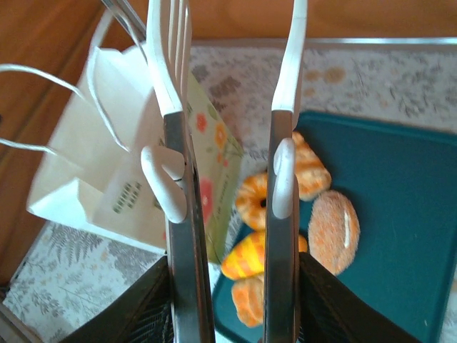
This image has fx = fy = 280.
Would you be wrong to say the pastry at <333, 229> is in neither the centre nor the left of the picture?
no
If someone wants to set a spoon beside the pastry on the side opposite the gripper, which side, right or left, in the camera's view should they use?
right
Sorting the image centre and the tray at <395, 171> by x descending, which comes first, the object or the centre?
the object
